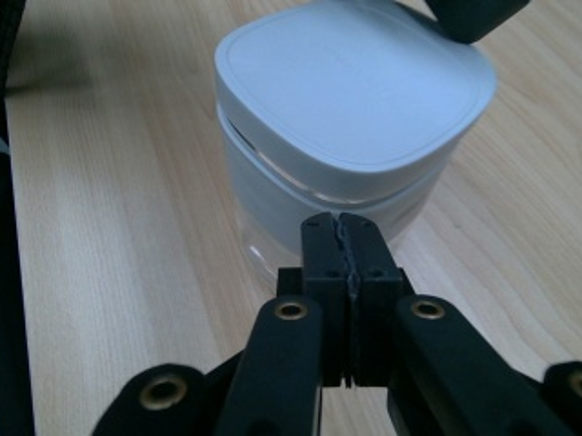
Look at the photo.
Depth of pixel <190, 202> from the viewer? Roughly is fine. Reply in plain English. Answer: Pixel <190, 202> sits about 236 mm away.
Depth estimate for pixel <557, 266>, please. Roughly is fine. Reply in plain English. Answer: Roughly 223 mm from the viewpoint.
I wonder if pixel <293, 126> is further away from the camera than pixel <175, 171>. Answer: Nope
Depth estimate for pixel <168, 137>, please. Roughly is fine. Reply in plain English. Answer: Somewhere near 262 mm.
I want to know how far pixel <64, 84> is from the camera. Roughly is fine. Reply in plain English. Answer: Its depth is about 282 mm.
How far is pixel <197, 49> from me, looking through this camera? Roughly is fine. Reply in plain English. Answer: It's roughly 308 mm from the lens.
